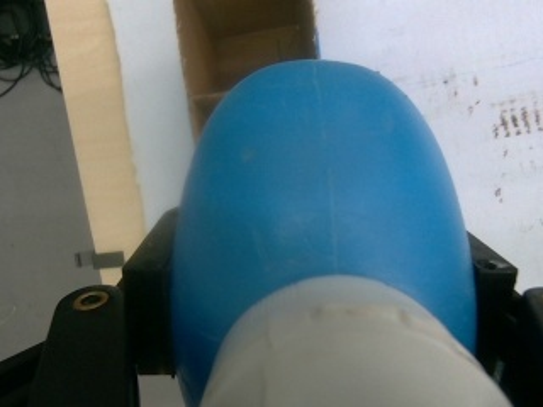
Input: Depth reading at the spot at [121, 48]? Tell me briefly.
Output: Estimated at 44.2 cm.
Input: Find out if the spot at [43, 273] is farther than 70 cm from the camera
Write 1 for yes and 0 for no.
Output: 1
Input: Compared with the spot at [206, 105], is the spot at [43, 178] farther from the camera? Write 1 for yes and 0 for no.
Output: 1
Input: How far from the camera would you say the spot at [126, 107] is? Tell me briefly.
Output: The spot at [126, 107] sits about 44.8 cm away.
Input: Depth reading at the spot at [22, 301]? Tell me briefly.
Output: The camera is 119.7 cm from the spot at [22, 301].
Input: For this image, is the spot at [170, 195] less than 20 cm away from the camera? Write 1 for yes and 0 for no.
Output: 0
